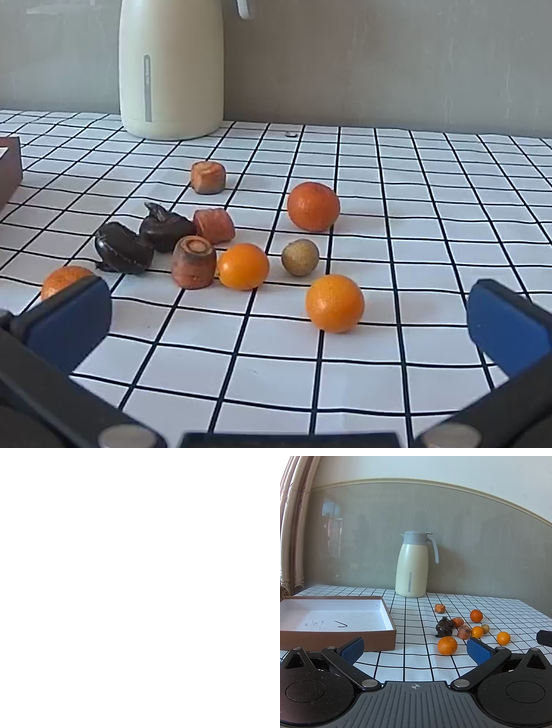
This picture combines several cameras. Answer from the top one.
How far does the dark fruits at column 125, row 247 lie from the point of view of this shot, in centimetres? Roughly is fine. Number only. 37
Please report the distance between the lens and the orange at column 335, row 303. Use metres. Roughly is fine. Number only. 0.32
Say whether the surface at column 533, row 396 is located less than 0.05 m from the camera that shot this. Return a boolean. false
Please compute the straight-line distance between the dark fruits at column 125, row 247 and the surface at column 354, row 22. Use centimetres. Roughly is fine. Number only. 48
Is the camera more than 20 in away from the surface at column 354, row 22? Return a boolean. true
